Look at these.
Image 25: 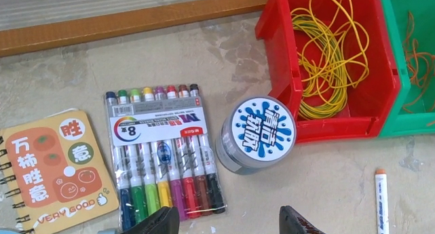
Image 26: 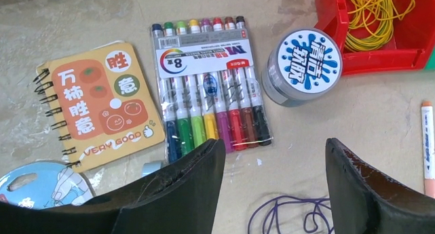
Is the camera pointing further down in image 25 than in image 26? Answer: No
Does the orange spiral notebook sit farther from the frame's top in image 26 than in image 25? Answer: No
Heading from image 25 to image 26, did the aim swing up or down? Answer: Down
